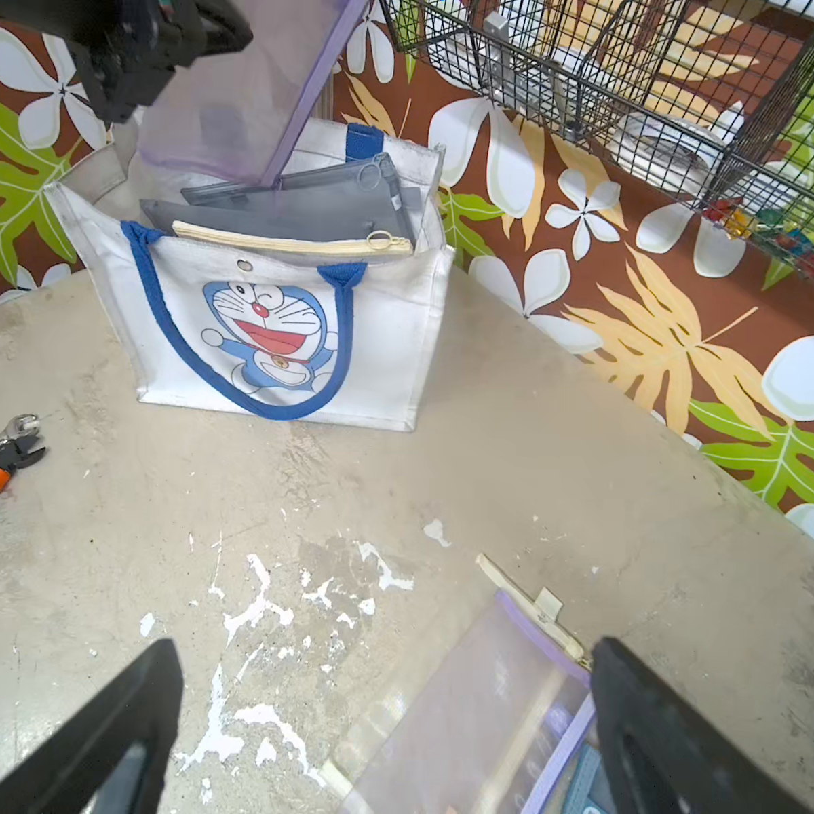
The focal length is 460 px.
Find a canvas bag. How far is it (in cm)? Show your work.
Pixel: (184, 275)
Edge pixels: (76, 250), (447, 282)
Size in pixels = sqrt((447 - 76)^2 + (282 - 250)^2) = 372 px
Physical size ≈ 30.0 cm
Distance from the camera = focal length * physical size / size in pixels = 460 * 30.0 / 372 = 37.1 cm
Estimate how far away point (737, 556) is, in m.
0.490
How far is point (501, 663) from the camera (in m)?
0.407
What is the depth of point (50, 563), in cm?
41.5
